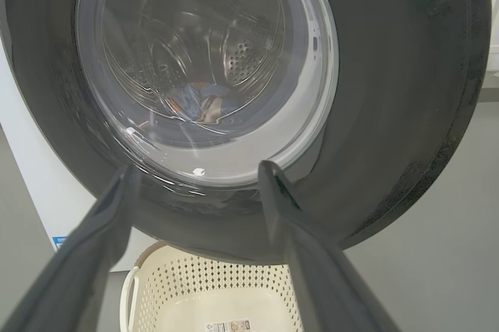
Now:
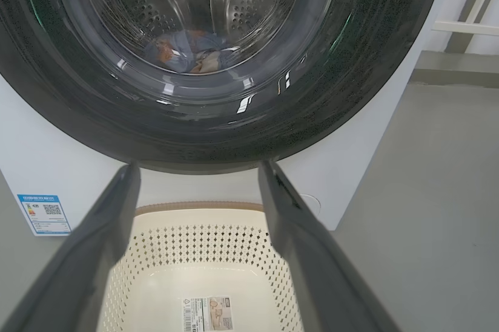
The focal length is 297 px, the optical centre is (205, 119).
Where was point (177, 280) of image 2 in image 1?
[199, 308]
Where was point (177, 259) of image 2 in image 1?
[197, 287]
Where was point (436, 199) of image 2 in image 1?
[436, 213]
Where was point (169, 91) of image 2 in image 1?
[182, 137]
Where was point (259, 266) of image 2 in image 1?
[274, 289]
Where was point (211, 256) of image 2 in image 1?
[228, 283]
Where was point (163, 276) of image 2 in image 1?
[185, 305]
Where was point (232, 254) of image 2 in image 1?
[248, 279]
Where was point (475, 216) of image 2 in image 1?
[474, 225]
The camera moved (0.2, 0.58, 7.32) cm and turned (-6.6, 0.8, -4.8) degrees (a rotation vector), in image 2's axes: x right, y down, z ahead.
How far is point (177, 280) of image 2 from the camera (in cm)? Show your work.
In image 1: (199, 308)
Lens distortion: small
Without the rotation = (199, 308) rotated by (6.6, -0.8, 4.8) degrees = (182, 262)
Parallax in y = 262 − 280 = -18 px
Pixels from centre = 262 − 119 = 143 px
Depth = (focal length × move down − pixels from centre × move ahead) ÷ parallax = (297 × 0.58 − 143 × 7.32) ÷ (-18) = (172.26 − 1046.76) ÷ (-18) = -874.5 ÷ (-18) = 48.6 cm
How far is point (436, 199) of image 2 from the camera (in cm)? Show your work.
In image 1: (436, 213)
Lens distortion: too large to triangulate
Depth ≈ 67.7 cm
